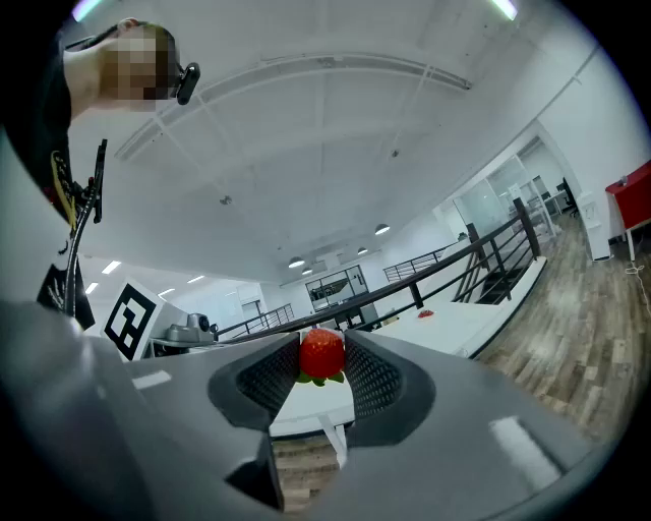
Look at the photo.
The range from the camera to point <251, 252> is 15ft.
From the camera's viewpoint, the closer of point <259, 218> and point <354, 227> is point <259, 218>.
The z-distance from the camera to point <462, 311> is 2ft.
The direct distance between point <455, 200> and point <455, 158> works out to 9ft.
Point <455, 158> is at a depth of 9ft.
Straight-line distance, point <259, 218> to point <251, 252>: 5ft.
The depth at point <455, 200> is 15ft.
